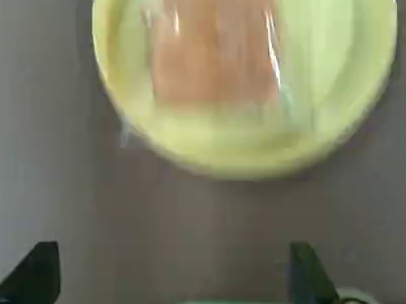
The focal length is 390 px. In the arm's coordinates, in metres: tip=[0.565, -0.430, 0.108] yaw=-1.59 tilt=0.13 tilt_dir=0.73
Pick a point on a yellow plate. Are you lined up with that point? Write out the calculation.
Yellow plate: pixel (357, 26)
Going straight down, the gripper lands at: (202, 190)
Offset right in the picture ≈ 0.099 m
Offset up in the picture ≈ 0.106 m
Picture right, in the arm's axes = (cos(yaw), sin(yaw)) = (cos(-1.59), sin(-1.59)) = (-0.019, -1.000)
Picture up, in the arm's axes = (-sin(yaw), cos(yaw)) = (1.000, -0.019)
Move = offset right × picture right + offset up × picture up = 0.099 × (-0.019, -1.000) + 0.106 × (1.000, -0.019) = (0.104, -0.101) m
New position = tip + move = (0.565, -0.430) + (0.104, -0.101) = (0.669, -0.531) m
Length of the move = √(0.104² + (-0.101)²) = 0.145 m
Lined up (within 0.02 m)? 0.145 ≥ 0.02, so no
